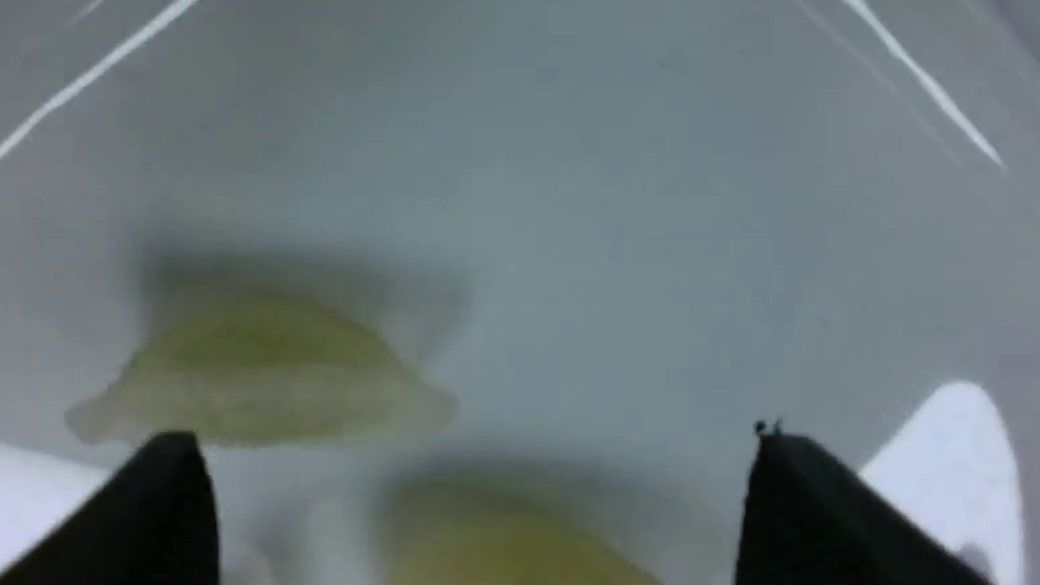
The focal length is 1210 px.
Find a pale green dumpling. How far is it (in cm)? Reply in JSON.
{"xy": [263, 372], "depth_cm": 15.8}
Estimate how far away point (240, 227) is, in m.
0.154
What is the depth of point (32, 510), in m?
0.156
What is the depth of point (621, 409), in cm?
17.0
